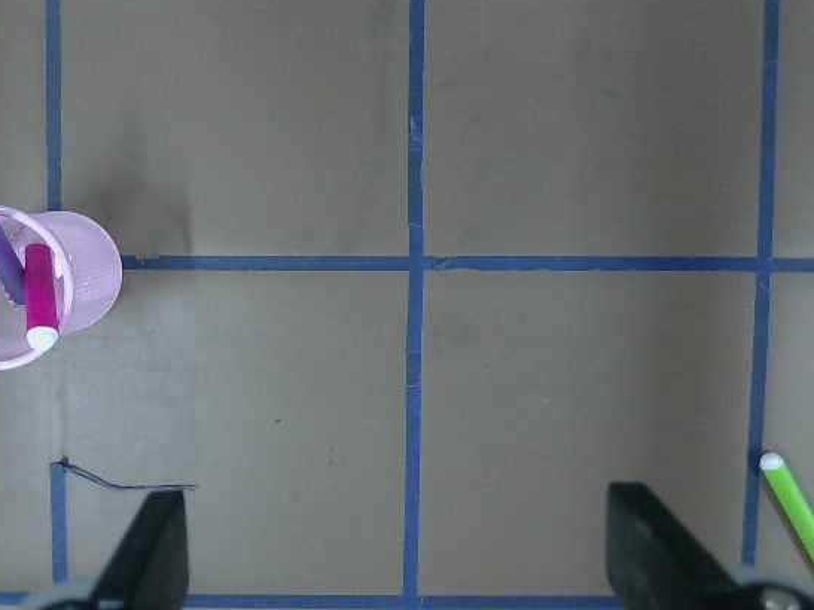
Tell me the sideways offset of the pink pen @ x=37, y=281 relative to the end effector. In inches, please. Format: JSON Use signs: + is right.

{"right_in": -7}

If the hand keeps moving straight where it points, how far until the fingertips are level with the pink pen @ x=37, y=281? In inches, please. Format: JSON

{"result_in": 9}

